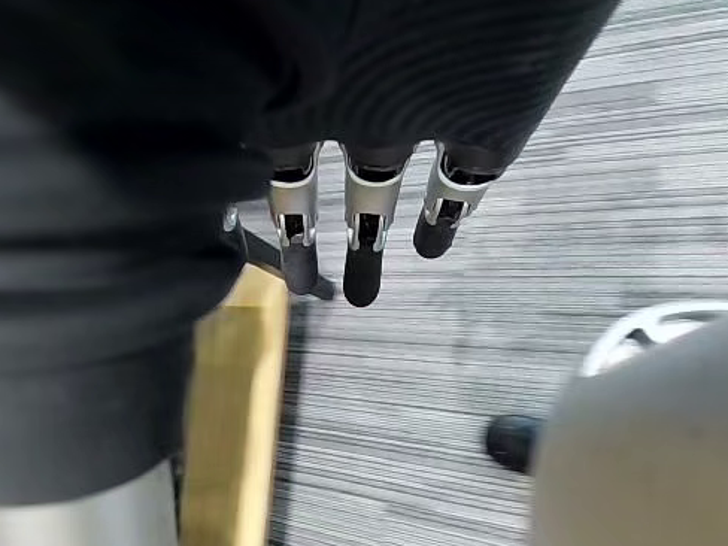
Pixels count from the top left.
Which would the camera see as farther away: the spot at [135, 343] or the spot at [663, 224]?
the spot at [663, 224]
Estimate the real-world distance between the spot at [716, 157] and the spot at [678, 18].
~18.2 centimeters
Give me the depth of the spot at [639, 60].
~59.1 centimeters
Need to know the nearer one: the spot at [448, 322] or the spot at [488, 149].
the spot at [488, 149]
